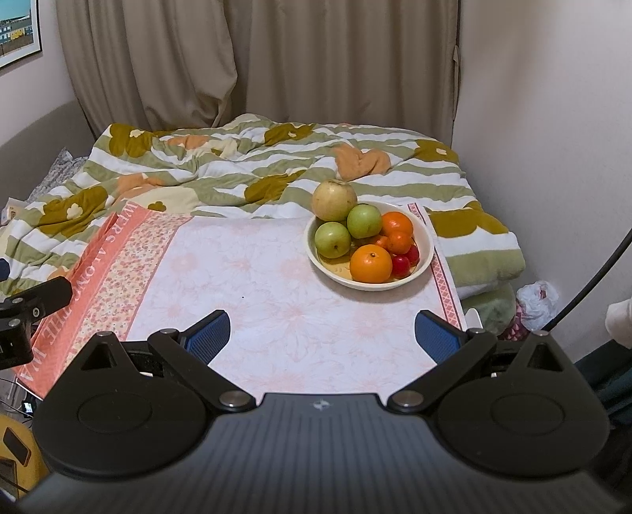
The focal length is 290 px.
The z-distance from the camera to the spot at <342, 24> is 1.10 meters.
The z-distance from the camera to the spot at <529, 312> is 0.66 meters.
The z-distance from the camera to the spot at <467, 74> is 1.06 meters.
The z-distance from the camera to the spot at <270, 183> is 0.90 meters.
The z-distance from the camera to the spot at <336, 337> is 0.36 meters.
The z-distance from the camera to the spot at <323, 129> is 1.25 meters.
